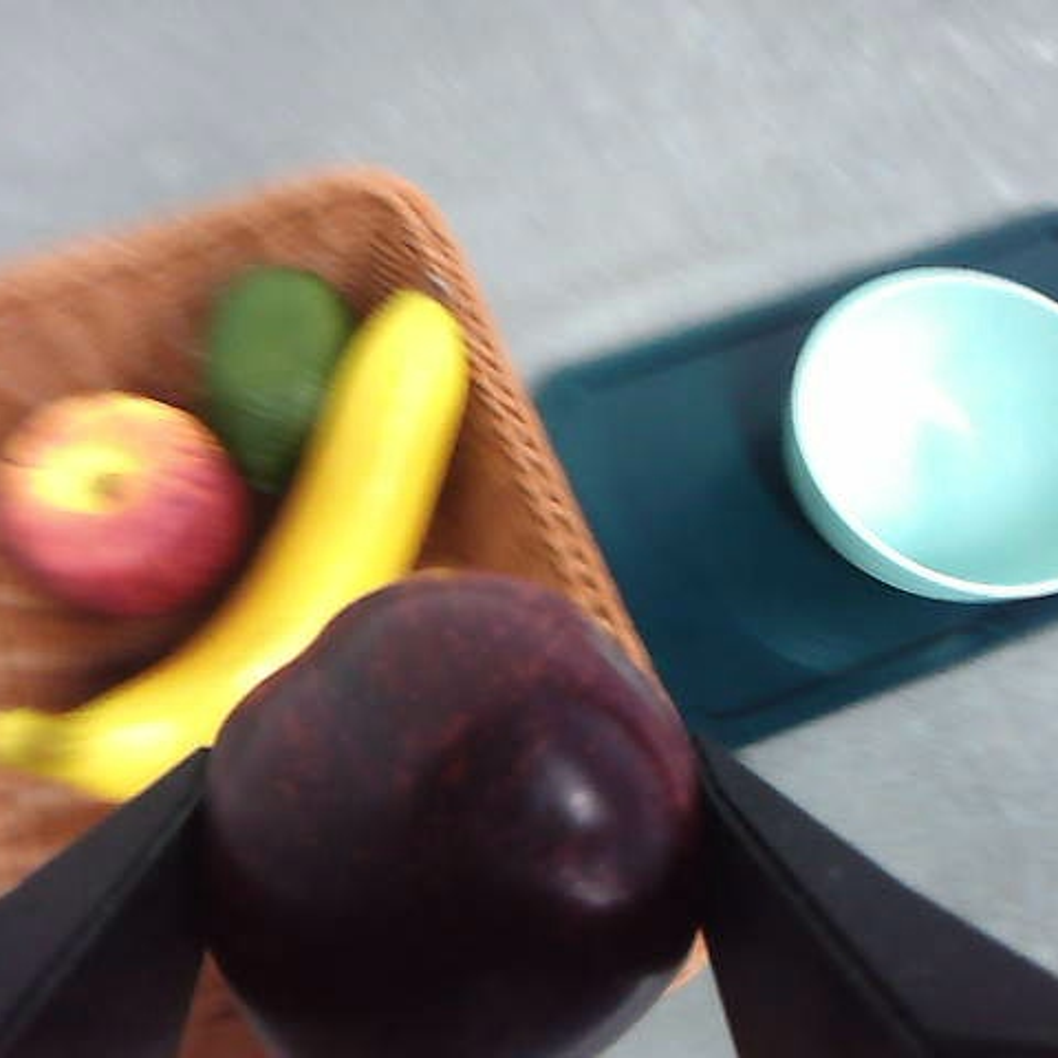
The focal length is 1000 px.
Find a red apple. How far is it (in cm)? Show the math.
Location: (120, 501)
Endpoints: (41, 583), (200, 424)
Size in pixels = √((200 - 41)² + (583 - 424)²) = 225 px
Physical size ≈ 6.8 cm
Distance from the camera = focal length × physical size / size in pixels = 1000 × 6.8 / 225 = 30.2 cm
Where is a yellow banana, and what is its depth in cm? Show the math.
Location: (349, 530)
Endpoints: (59, 779), (466, 363)
Size in pixels = √((466 - 59)² + (779 - 363)²) = 582 px
Physical size ≈ 17.9 cm
Distance from the camera = focal length × physical size / size in pixels = 1000 × 17.9 / 582 = 30.8 cm
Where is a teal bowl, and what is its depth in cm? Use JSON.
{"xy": [966, 428], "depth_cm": 39.6}
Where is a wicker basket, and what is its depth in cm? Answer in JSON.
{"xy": [100, 314], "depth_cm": 36.3}
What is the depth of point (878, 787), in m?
0.352
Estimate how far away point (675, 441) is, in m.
0.394
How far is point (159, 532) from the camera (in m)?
0.302
